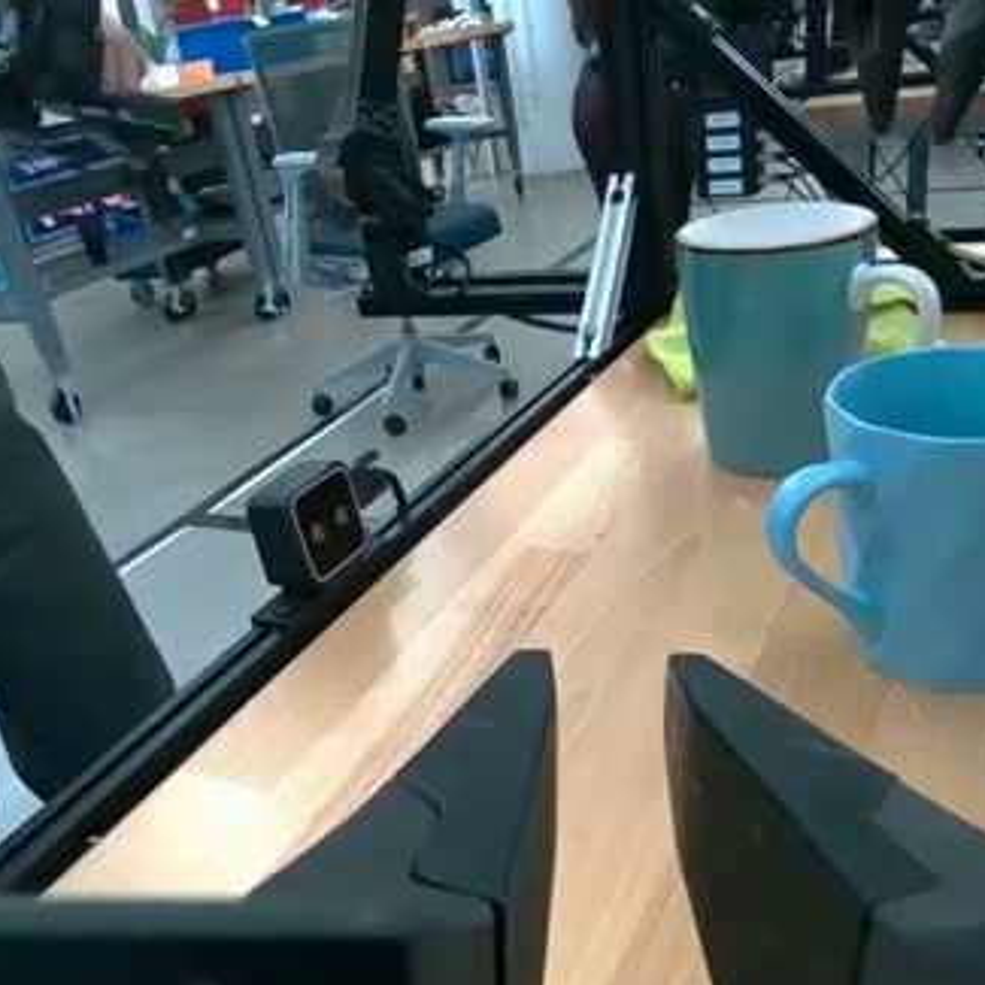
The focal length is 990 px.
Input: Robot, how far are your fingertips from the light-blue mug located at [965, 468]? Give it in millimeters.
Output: 221
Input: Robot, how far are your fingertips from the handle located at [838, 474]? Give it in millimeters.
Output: 229
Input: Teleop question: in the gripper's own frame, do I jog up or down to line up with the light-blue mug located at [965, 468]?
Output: down
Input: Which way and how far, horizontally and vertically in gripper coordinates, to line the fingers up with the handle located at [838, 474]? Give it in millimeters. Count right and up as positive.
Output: (91, -35)
